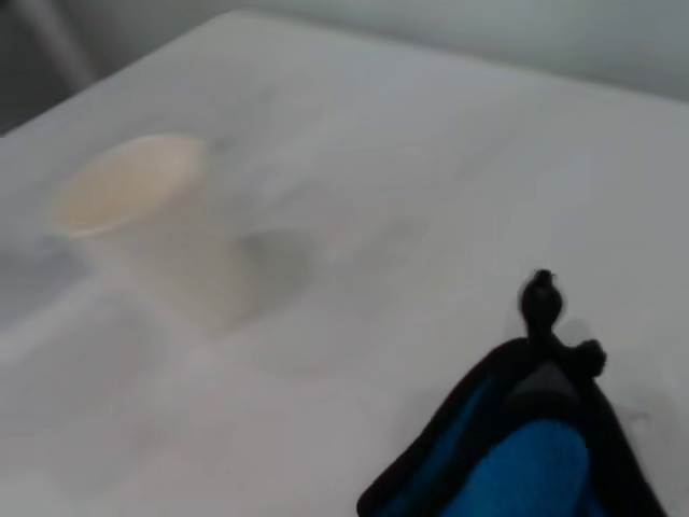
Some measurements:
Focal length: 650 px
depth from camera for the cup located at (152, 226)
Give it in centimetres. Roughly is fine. approx. 26 centimetres
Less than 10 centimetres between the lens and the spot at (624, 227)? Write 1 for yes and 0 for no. 0
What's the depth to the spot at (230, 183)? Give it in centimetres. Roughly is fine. approx. 42 centimetres
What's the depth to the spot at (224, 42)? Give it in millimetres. approx. 620 millimetres
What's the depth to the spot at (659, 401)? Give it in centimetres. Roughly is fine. approx. 23 centimetres
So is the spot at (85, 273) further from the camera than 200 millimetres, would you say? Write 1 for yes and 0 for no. 1
